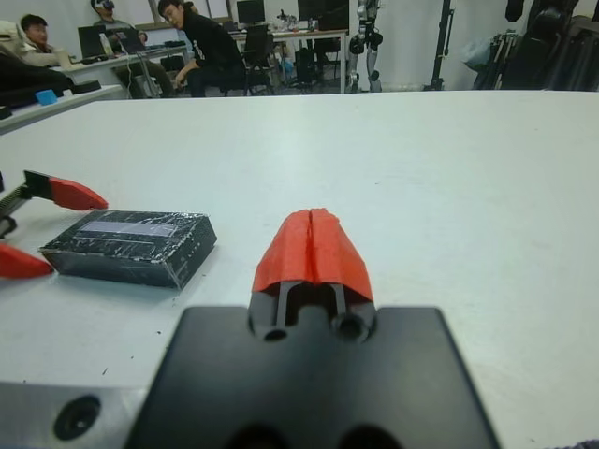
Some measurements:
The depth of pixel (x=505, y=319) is 15.4 centimetres.
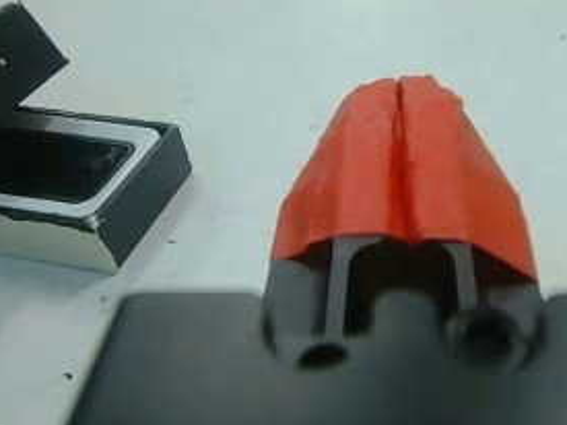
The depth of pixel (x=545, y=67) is 24.8 centimetres.
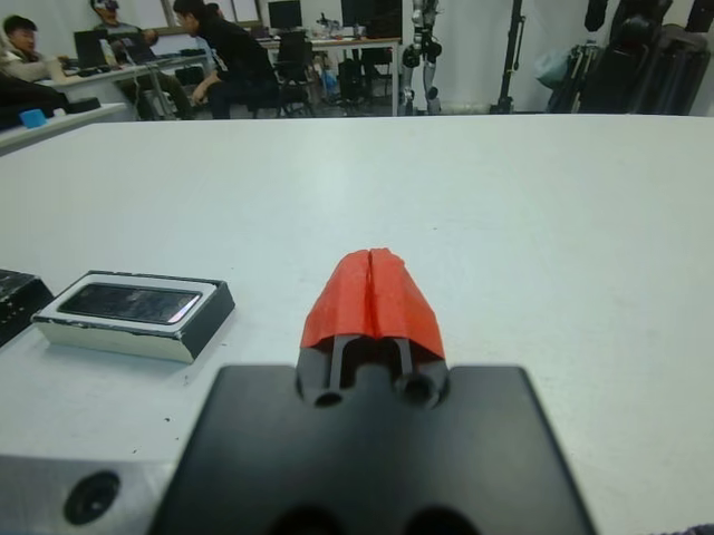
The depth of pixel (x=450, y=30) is 256.6 centimetres.
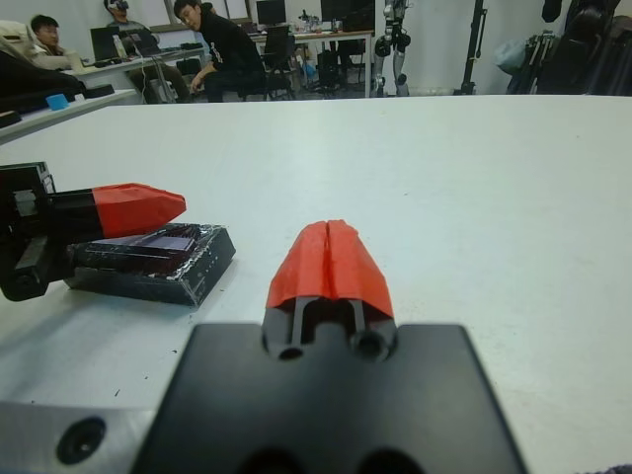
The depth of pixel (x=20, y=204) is 15.5 centimetres.
